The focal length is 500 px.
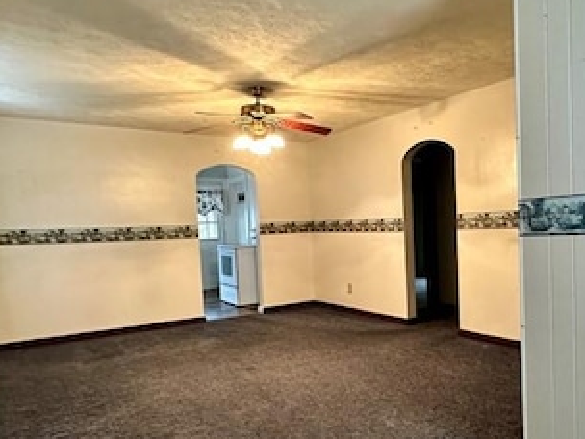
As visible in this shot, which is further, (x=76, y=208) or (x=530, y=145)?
(x=76, y=208)

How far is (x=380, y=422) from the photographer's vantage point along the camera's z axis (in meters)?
2.72

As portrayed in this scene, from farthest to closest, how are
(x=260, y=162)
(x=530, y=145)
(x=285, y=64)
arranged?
(x=260, y=162)
(x=285, y=64)
(x=530, y=145)

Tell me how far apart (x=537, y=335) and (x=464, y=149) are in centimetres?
304

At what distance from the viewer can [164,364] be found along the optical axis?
175 inches

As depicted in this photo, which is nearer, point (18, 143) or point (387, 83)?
point (387, 83)

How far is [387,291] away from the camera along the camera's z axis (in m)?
5.70

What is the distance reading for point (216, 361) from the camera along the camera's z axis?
4428 mm

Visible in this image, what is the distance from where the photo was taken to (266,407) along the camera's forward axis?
10.3 ft

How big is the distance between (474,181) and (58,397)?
12.4 ft

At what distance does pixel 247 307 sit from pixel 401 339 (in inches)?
119

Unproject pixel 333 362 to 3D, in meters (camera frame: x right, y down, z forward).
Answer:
(0.38, 1.20, 4.06)

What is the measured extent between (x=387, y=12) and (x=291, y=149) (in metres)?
4.12

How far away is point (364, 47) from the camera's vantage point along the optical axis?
3402mm

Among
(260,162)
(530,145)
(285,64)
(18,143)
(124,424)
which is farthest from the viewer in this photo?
(260,162)

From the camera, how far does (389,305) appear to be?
5.67 m

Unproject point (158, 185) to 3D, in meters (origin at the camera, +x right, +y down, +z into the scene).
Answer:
(-1.46, -0.36, 6.25)

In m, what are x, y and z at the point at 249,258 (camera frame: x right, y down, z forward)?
(-0.52, 0.59, 7.27)

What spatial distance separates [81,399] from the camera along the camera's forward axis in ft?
12.0

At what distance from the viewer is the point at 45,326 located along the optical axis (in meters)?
5.65

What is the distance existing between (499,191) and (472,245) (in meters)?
0.60

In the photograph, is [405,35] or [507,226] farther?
[507,226]

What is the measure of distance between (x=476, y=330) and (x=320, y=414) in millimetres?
2280
